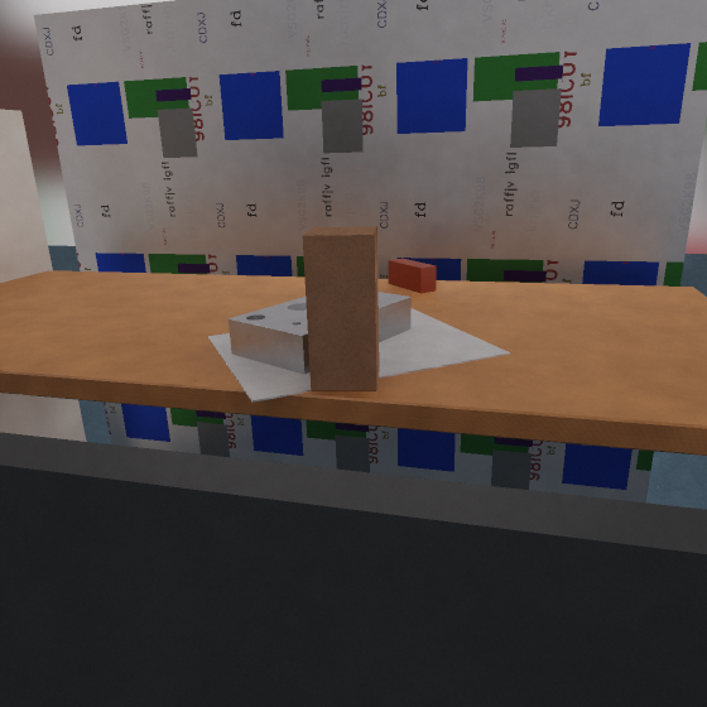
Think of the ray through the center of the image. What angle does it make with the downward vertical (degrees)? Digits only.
71
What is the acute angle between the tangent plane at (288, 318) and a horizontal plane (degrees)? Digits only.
0
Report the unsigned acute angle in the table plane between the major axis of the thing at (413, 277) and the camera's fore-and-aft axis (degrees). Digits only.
30
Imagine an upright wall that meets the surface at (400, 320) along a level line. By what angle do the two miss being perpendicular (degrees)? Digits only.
90
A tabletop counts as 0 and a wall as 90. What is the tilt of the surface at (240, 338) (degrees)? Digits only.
90
